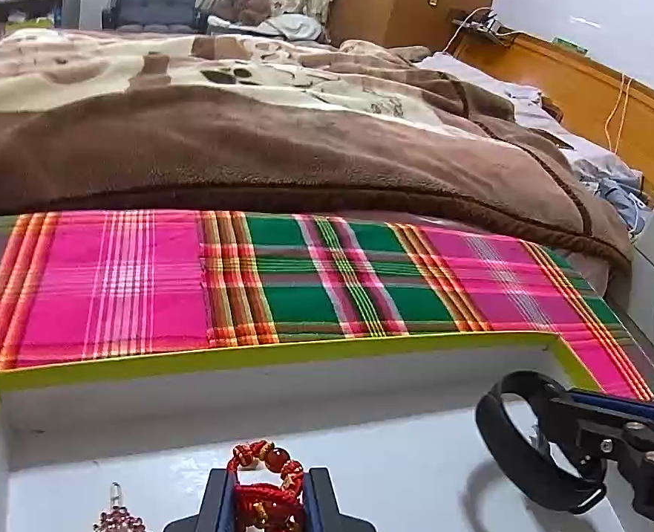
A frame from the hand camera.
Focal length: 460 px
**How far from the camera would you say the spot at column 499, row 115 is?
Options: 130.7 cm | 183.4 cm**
130.7 cm

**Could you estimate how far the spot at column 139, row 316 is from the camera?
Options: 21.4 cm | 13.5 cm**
21.4 cm

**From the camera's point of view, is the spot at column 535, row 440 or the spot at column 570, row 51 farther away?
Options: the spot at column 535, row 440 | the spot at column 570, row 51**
the spot at column 570, row 51

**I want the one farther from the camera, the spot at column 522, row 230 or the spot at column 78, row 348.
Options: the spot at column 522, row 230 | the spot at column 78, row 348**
the spot at column 522, row 230

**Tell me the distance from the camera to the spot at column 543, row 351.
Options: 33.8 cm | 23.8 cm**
23.8 cm

